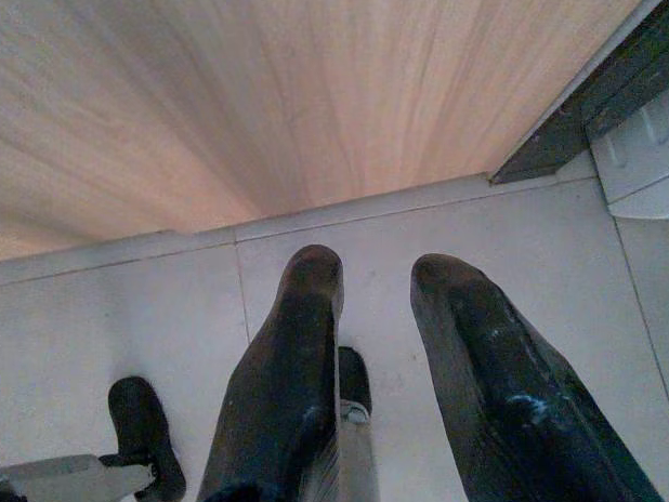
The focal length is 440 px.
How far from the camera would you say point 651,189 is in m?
0.557

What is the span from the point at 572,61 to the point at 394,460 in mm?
526

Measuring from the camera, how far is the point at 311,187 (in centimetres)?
55.5

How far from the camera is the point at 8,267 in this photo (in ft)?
2.299

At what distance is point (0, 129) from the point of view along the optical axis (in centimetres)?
30.4

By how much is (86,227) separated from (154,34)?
0.426 m

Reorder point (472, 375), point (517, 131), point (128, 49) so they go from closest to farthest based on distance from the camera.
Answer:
point (472, 375), point (128, 49), point (517, 131)

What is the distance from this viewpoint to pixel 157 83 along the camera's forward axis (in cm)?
28.3

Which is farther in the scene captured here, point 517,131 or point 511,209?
point 511,209

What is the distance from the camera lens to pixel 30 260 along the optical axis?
2.300 ft

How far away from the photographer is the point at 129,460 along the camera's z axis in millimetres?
603

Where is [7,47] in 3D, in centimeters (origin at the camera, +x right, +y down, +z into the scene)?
(-17.7, -11.0, 22.9)

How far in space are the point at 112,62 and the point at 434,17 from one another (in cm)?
20.0

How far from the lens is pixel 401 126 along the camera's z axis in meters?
0.420

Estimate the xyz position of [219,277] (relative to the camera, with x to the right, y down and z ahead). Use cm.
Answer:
(-17.9, 4.0, 67.2)

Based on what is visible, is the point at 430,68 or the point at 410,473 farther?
the point at 410,473

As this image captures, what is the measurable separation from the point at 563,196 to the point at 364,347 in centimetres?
37.8

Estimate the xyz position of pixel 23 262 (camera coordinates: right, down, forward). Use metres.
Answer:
(-0.510, 0.019, 0.701)

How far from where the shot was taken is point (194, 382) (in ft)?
2.125

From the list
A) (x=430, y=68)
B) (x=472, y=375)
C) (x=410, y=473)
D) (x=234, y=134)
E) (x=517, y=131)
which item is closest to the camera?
(x=472, y=375)

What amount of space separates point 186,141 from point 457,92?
23.6cm

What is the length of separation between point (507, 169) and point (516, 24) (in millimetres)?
341

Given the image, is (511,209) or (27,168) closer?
(27,168)
